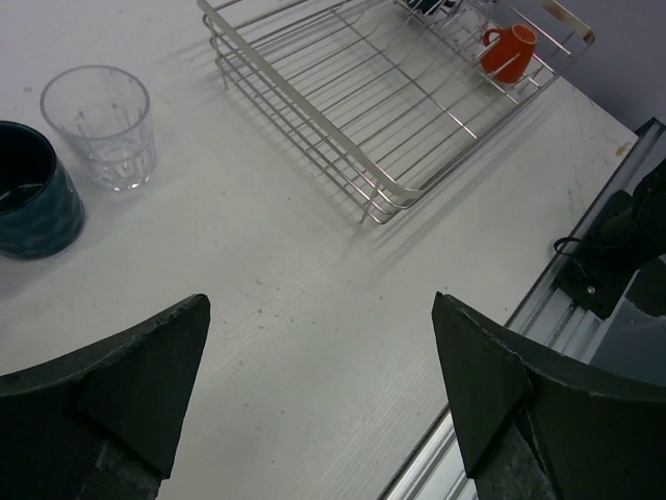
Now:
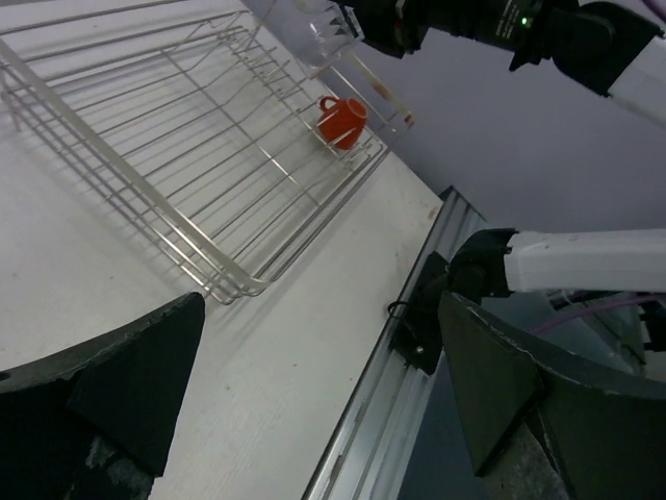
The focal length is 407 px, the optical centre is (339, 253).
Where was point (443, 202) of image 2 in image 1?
[639, 138]
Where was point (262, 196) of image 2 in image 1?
[420, 132]
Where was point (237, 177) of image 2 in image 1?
[397, 116]
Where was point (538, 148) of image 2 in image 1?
out of view
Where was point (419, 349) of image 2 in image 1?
[591, 290]
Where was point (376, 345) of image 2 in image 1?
[537, 280]
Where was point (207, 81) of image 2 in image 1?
[369, 31]
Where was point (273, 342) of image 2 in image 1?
[425, 264]
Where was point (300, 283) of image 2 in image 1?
[455, 214]
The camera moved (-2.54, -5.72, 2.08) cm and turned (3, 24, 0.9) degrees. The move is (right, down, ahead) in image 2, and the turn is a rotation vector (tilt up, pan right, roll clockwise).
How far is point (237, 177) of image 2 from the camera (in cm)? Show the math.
In image 1: (397, 116)
Lens distortion: small
With the camera's turn undone = (397, 116) rotated by (-3, -24, -0.9) degrees = (221, 136)
Parallax in y = 136 - 177 = -41 px
Pixels from centre = 136 - 253 = -117 px
Depth = (focal length * move down - pixels from centre * move ahead) / parallax = (407 * (-5.72) - (-117) * 2.08) / (-41) = (-2328.04 - (-243.36)) / (-41) = -2084.68 / (-41) = 50.8 cm
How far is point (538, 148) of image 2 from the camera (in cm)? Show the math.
In image 1: out of view, so can't triangulate
Estimated depth: about 67.6 cm
